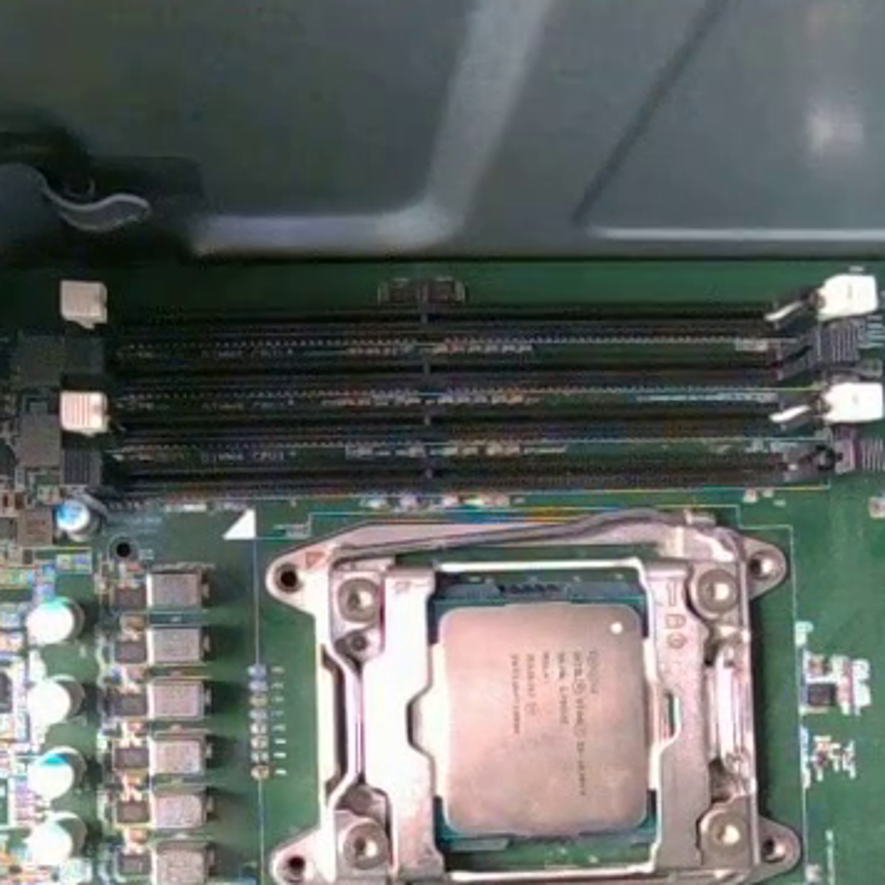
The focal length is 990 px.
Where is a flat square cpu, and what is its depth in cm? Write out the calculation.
Position in the image: (543, 704)
Edges: (526, 602), (535, 838)
Size in pixels = sqrt((535 - 526)^2 + (838 - 602)^2) = 236 px
Real size: about 4.4 cm
Distance from the camera = focal length * real size / size in pixels = 990 * 4.4 / 236 = 18.5 cm
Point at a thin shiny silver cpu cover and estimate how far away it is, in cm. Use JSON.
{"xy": [692, 717], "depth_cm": 18.7}
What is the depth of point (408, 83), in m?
0.144
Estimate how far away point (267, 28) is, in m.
0.130
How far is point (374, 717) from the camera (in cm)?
18.6
